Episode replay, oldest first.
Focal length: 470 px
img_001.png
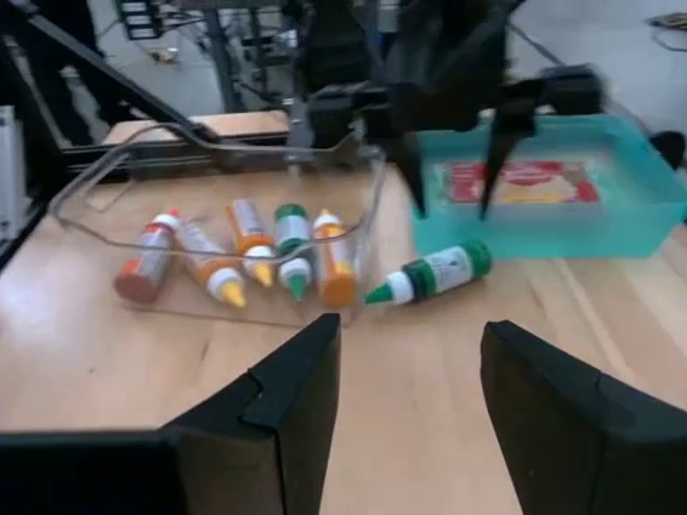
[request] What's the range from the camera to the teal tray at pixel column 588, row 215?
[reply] Around 40.1 centimetres.
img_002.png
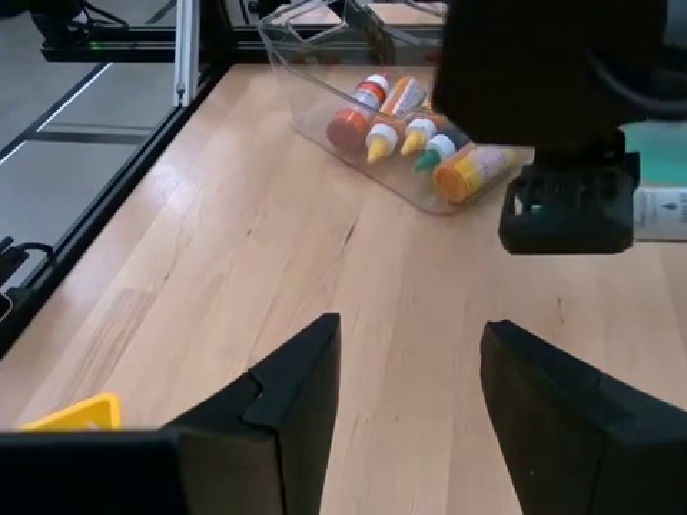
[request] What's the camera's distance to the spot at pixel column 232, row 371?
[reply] Around 32.0 centimetres.
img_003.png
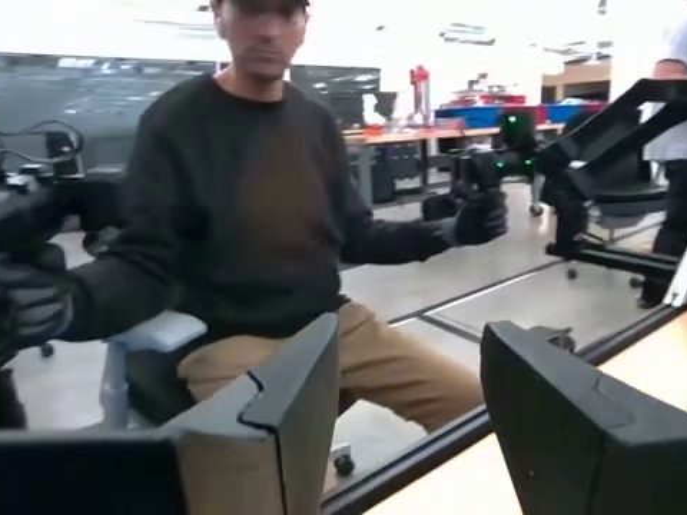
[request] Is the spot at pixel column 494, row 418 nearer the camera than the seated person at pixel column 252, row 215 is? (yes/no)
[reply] Yes.
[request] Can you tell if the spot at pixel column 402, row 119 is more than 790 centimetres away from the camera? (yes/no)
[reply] No.
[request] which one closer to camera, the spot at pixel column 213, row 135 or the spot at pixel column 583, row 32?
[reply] The spot at pixel column 213, row 135.
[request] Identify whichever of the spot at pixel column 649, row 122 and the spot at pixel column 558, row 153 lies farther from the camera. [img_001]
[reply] The spot at pixel column 649, row 122.
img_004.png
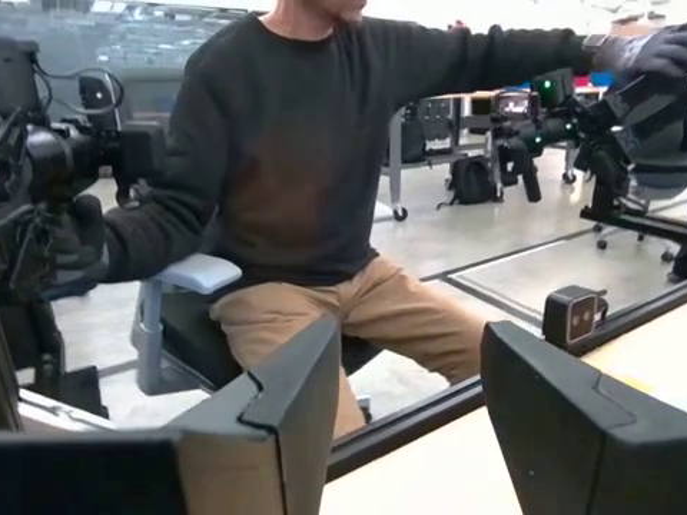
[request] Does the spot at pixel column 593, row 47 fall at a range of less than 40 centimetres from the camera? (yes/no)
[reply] No.
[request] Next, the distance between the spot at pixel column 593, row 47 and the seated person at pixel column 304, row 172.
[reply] Around 52.6 centimetres.
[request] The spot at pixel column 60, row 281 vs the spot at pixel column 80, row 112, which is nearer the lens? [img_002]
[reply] The spot at pixel column 60, row 281.
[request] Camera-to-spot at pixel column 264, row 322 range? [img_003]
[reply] Around 84.1 centimetres.
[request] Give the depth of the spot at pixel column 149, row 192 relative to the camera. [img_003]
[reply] Around 72.0 centimetres.
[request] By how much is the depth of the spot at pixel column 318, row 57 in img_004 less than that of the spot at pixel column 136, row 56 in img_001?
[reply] 255.7 centimetres.
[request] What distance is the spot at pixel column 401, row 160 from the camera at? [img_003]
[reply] Around 383.3 centimetres.
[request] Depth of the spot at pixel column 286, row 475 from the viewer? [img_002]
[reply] Around 6.2 centimetres.
